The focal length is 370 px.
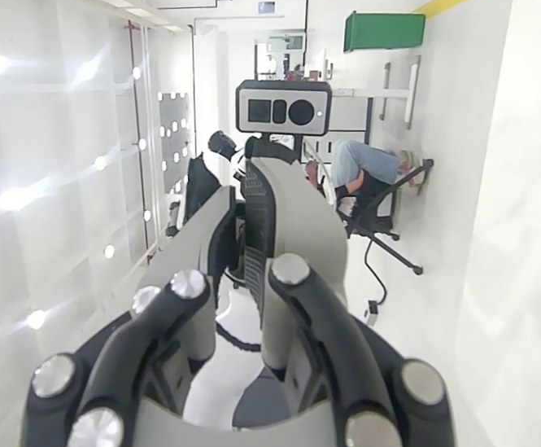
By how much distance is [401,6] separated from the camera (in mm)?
2714

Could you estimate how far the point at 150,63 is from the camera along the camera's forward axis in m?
6.824

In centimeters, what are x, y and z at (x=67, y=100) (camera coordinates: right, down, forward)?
(-313.9, -190.1, 509.9)

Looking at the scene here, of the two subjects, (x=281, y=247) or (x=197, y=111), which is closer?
(x=281, y=247)

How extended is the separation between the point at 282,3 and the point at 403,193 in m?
5.549

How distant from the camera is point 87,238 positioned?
5698 mm

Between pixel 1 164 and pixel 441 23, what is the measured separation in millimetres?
4901

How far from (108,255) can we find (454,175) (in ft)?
18.965

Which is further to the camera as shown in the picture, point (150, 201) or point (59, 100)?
point (150, 201)

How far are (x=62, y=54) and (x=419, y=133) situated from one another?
17.292 feet

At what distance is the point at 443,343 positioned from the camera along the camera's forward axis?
6.953 ft

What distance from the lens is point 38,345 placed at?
493.7 centimetres

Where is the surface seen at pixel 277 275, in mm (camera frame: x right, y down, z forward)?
(1, 12, 89)

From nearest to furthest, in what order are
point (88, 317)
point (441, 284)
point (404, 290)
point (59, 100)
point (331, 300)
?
point (331, 300) < point (441, 284) < point (404, 290) < point (59, 100) < point (88, 317)

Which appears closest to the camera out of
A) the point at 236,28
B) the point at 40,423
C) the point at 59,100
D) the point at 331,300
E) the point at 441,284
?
the point at 40,423

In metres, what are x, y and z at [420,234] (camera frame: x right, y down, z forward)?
(0.936, 0.051, 2.420)

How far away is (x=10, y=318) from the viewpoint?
451.0 centimetres

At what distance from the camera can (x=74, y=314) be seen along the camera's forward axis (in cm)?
555.2

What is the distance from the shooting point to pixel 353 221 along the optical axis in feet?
8.023

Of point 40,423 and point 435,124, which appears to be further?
point 435,124

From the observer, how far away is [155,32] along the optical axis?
684.9 cm

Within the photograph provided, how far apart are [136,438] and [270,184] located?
7.1cm

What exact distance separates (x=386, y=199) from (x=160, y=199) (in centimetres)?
548.5
